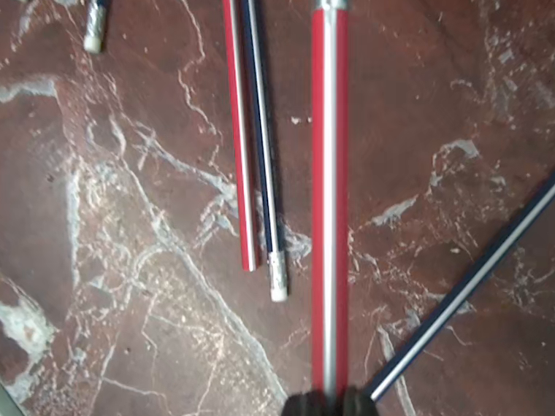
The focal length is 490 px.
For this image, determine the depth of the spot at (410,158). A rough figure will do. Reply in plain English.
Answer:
The depth is 22 cm.
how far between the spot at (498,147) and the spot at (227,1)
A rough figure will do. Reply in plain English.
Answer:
Straight line: 14 cm.
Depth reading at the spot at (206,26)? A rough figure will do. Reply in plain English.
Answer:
Approximately 23 cm.
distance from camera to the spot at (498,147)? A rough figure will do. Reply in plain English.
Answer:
I'd estimate 21 cm.
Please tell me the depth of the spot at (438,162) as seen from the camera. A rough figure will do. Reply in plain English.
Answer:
That's 21 cm.
